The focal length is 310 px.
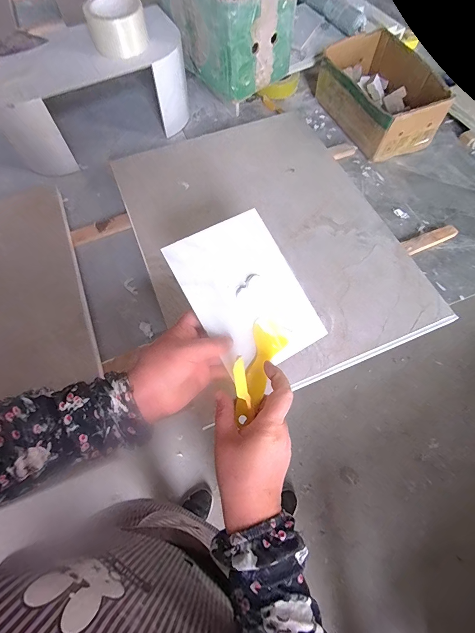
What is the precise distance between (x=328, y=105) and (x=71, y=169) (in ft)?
1.987

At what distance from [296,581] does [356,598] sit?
1112mm

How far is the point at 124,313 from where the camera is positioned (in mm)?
540

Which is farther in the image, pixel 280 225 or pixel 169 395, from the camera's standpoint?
pixel 280 225

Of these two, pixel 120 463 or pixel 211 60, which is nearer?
pixel 211 60

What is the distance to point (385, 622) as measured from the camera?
3.384ft

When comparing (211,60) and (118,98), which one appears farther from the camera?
(118,98)

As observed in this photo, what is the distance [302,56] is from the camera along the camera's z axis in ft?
2.377

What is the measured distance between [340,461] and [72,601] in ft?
3.821

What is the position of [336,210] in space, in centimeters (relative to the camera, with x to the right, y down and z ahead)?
(18.4, -19.8, 58.2)

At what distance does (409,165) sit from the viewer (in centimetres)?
67.5

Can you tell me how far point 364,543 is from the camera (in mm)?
1109

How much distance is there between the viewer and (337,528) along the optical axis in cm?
111.1

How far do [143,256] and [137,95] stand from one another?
1.589ft

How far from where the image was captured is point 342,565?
1.082 metres

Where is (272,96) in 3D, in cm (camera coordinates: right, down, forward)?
(8.7, -54.9, 78.0)

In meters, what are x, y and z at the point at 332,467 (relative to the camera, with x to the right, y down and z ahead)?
(0.361, 0.578, 1.191)

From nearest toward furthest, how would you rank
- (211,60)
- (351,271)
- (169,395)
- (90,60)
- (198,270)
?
(169,395) < (198,270) < (351,271) < (90,60) < (211,60)

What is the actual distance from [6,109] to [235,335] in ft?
1.890

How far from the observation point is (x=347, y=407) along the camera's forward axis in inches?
49.66

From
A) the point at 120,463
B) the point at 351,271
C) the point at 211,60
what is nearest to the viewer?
the point at 351,271

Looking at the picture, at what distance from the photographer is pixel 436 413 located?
1260 millimetres

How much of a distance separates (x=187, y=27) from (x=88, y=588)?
2.995 ft
